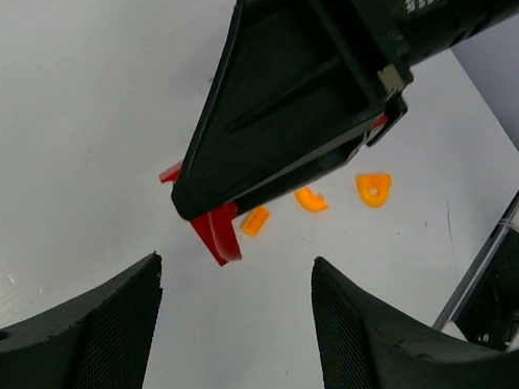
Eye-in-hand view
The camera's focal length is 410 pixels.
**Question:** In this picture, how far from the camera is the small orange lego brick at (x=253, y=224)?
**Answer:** Depth: 41.3 centimeters.

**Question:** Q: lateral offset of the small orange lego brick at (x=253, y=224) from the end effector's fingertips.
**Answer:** Looks like 0.7 centimeters right.

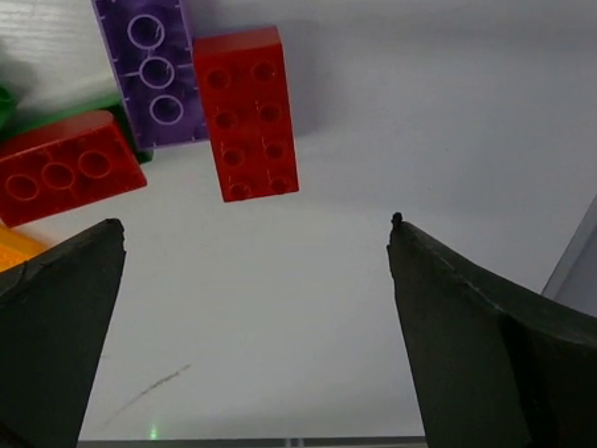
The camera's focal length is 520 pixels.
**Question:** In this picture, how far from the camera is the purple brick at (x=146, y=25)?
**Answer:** Depth: 19.0 centimeters.

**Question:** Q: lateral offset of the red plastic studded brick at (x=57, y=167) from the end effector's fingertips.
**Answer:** Looks like 8.1 centimeters left.

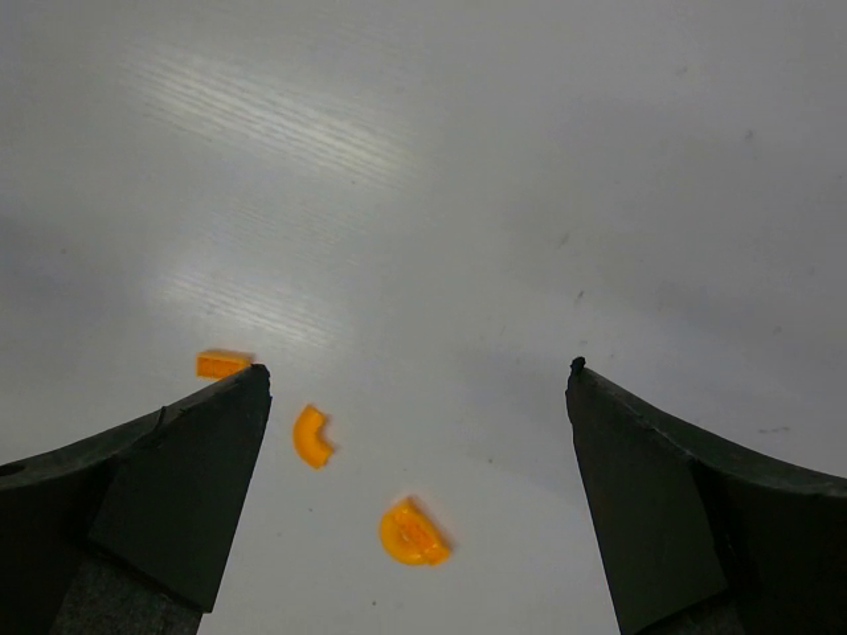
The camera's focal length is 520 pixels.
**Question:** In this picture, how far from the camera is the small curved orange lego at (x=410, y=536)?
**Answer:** Depth: 35.1 centimeters.

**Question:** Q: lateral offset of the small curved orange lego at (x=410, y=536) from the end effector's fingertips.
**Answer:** Looks like 1.1 centimeters left.

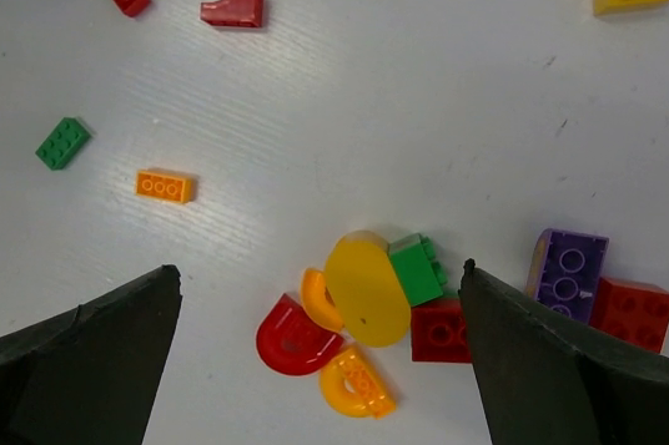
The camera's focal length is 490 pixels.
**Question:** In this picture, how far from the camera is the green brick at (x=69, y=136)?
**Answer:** Depth: 30.1 centimeters.

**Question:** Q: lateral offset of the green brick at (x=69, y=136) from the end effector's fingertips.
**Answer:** Looks like 16.1 centimeters left.

